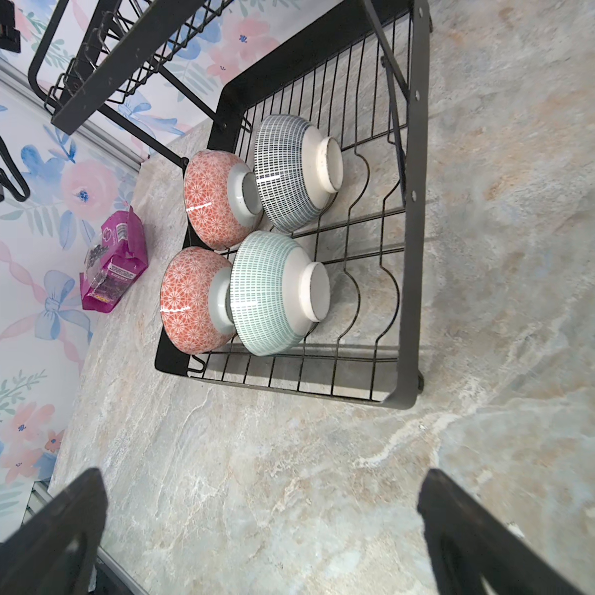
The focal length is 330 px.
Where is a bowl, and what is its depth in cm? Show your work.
Position in the image: (278, 283)
Opposite edges: (230, 293), (329, 293)
Size in pixels = 329 - 230 = 99 px
Real size ≈ 9.2 cm
Distance = focal length · real size / size in pixels = 330 · 9.2 / 99 = 30.7 cm
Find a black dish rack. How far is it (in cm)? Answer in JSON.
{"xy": [331, 77], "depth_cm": 45.6}
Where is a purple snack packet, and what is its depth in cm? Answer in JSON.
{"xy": [116, 259], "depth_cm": 61.4}
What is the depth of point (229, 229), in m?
0.405
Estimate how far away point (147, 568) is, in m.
0.410
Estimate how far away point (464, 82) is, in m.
0.337
